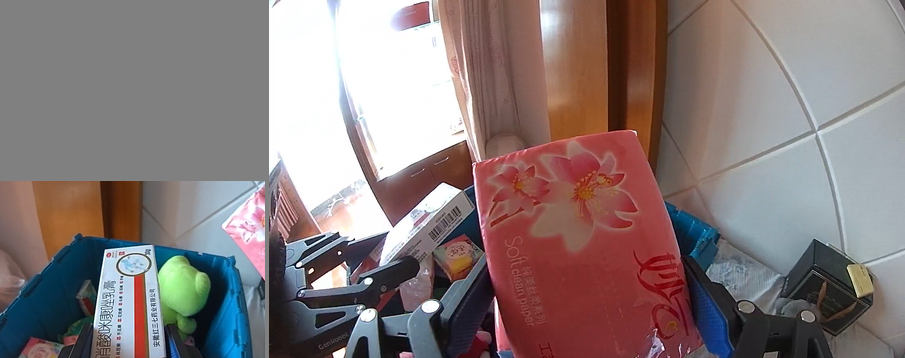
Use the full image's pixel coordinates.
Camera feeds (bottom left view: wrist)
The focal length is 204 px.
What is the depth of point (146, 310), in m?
0.12
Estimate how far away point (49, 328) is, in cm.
40.7
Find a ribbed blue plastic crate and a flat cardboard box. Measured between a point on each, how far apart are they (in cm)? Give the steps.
Ribbed blue plastic crate: at (228, 311), depth ≈ 34.0 cm
Flat cardboard box: at (131, 331), depth ≈ 10.9 cm
Difference across the image ≈ 18.3 cm
Depth difference = 34.0 − 10.9 = 23.1 cm
Straight-line distance = √(difference across the image² + depth difference²) = √(18.3² + 23.1²) = 29.5 cm
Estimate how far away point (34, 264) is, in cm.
119.1
